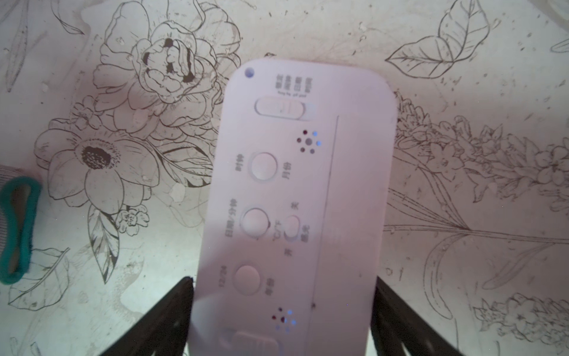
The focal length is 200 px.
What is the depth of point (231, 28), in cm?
14.0
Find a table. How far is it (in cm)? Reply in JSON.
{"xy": [461, 77], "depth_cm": 12.6}
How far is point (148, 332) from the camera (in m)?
0.064
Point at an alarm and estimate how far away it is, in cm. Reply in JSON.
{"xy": [295, 200], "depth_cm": 8.4}
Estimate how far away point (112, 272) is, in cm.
14.0
